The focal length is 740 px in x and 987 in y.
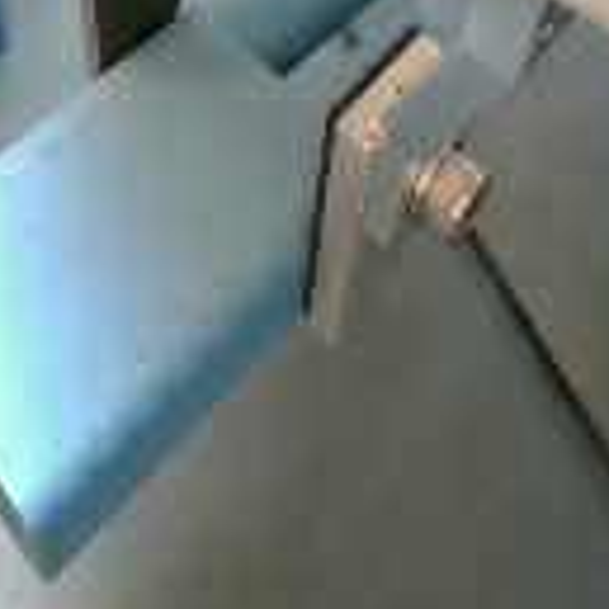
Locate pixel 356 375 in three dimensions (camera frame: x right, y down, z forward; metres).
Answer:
(0.017, 0.018, 0.255)

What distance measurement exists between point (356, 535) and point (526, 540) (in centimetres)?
5.1

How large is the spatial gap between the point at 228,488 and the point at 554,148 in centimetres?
14.2

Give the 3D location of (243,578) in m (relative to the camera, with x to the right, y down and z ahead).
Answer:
(-0.018, 0.061, 0.217)

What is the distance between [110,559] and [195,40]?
122mm

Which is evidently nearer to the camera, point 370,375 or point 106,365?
point 106,365

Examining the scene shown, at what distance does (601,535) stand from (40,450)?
0.607 ft

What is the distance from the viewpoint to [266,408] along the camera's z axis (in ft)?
0.81

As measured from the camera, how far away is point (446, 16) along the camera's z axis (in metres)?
0.12

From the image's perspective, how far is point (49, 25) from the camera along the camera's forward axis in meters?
0.33

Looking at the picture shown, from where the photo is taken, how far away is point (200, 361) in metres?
0.12

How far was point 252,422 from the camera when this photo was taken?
0.795ft

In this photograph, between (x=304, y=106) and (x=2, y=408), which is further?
(x=304, y=106)

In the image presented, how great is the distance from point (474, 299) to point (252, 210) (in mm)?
158

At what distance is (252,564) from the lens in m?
0.22

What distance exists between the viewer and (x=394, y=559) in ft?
0.74

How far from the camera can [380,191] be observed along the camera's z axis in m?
0.12

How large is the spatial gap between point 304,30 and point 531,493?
0.13m

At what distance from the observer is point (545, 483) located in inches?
9.54

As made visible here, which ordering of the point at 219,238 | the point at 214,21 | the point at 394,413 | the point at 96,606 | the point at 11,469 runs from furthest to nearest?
the point at 394,413 → the point at 96,606 → the point at 214,21 → the point at 219,238 → the point at 11,469

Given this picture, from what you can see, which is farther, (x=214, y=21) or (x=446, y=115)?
(x=214, y=21)

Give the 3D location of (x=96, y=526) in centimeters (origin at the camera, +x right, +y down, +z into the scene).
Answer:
(-3.4, 2.8, 11.8)

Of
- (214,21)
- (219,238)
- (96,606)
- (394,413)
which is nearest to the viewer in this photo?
(219,238)
